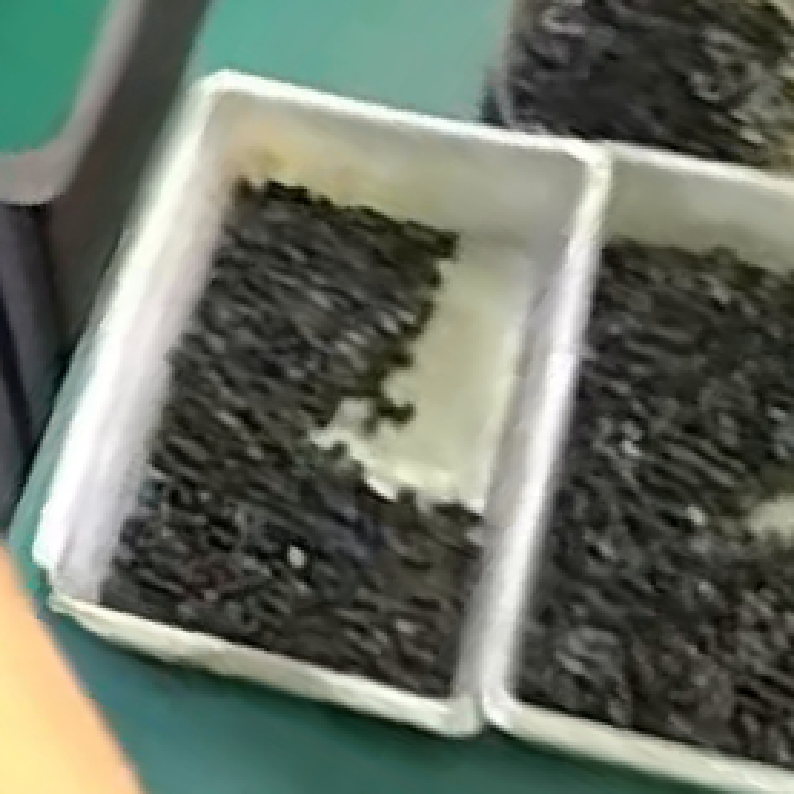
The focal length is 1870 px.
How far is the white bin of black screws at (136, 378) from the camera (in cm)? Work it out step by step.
Edge pixels: (378, 104), (246, 682)
Actual size ≈ 18.9 cm
Size in the image = √((378 - 246)² + (682 - 104)²) = 593 px
Depth = focal length × actual size / size in the image = 1870 × 18.9 / 593 = 59.6 cm
